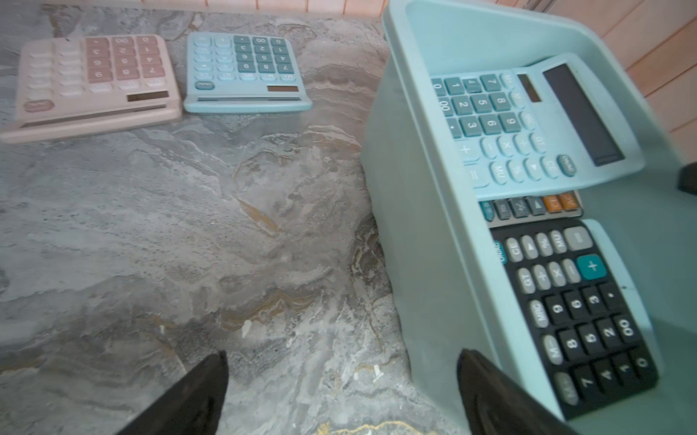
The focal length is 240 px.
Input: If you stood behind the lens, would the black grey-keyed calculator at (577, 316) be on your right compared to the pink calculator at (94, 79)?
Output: yes
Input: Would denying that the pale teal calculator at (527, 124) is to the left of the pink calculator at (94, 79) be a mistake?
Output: no
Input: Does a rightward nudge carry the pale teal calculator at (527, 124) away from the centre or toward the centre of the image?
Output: away from the centre
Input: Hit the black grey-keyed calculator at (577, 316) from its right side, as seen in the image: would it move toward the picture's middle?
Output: yes
